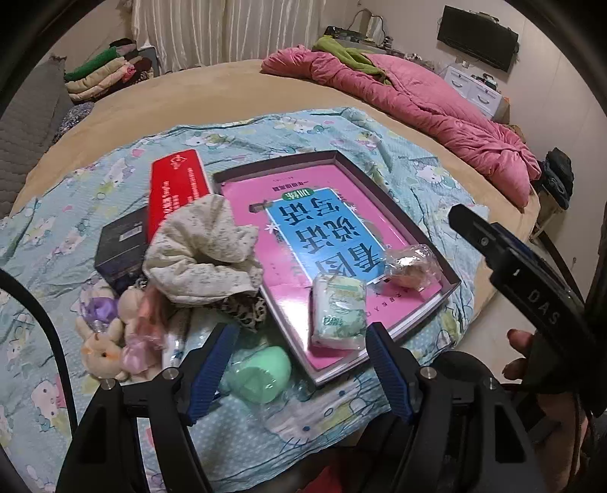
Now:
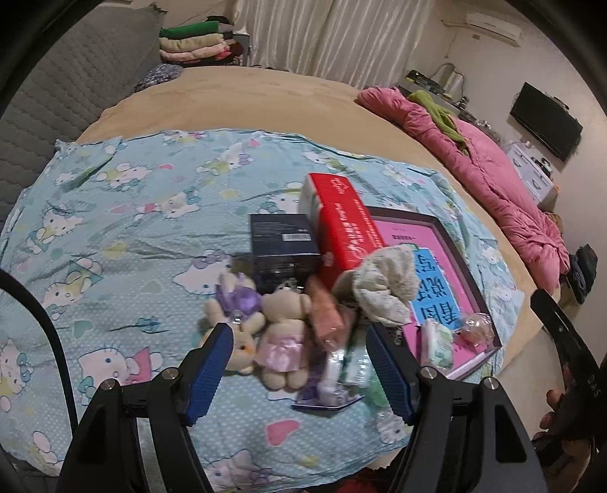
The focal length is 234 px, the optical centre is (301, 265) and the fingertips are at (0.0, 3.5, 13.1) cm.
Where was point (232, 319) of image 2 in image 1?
[95, 330]
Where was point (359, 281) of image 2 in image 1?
[146, 261]
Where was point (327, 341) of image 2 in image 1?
[144, 334]
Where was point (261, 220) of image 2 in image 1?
[111, 228]
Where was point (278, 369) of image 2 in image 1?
[134, 371]
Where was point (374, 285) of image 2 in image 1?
[161, 259]
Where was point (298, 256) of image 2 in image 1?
[128, 252]
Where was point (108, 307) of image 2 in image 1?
[36, 347]
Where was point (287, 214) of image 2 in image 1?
[133, 213]
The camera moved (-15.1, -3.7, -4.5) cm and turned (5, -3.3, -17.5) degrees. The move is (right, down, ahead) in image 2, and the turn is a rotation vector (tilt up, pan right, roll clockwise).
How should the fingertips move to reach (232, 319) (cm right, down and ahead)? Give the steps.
Same point in image 1: (95, 330)
Lens distortion: too large to triangulate
Depth ≈ 21.7 cm
Right of the camera ≈ -6.8 cm
Down from the camera ≈ 5.3 cm
From the fingertips = (right, down, depth) − fingertips = (-6.8, 5.3, 21.7) − (0.0, 3.5, 13.1) = (-6.8, 1.8, 8.6) cm
Between the fingers? no
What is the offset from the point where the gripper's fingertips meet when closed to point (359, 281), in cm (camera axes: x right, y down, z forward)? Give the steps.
Same point in image 1: (146, 261)
Lens distortion: too large to triangulate
Depth ≈ 19.7 cm
Right of the camera = (x − centre x) × depth / focal length = (359 − 301) × 19.7 / 234 = 4.9 cm
Down from the camera = (y − centre y) × depth / focal length = (281 − 265) × 19.7 / 234 = 1.3 cm
From the fingertips = (right, down, depth) − fingertips = (4.9, 1.3, 19.7) − (0.0, 3.5, 13.1) = (4.9, -2.2, 6.6) cm
Between the fingers? no
